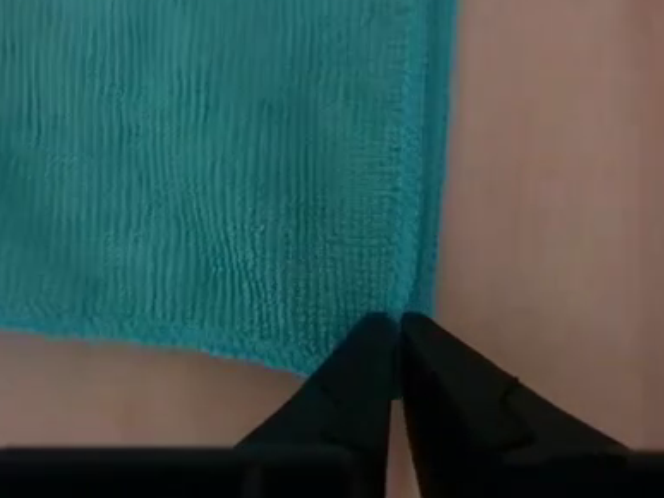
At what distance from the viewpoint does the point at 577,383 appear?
0.111 m

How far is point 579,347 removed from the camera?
0.112m

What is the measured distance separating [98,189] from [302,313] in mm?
50

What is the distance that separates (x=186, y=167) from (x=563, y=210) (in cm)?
7.9

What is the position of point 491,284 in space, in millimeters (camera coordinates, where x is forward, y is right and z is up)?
(113, 33, -7)

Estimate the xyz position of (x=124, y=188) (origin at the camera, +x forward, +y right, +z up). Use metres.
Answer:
(0.116, -0.043, 0.013)

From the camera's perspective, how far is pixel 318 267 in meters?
0.113

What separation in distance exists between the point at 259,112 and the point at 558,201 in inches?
2.54

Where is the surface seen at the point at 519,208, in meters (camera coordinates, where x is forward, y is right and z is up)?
(0.114, 0.039, 0.008)

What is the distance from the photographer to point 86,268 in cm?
11.6

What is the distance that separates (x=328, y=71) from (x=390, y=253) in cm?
4.0

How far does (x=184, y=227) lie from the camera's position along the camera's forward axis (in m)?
0.115

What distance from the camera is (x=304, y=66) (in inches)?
4.53

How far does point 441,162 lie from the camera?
0.374 ft

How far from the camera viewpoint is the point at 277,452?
0.035 metres

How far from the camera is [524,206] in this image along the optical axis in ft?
0.373

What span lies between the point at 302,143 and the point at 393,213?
2.4 cm

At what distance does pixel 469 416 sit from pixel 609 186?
0.071 m
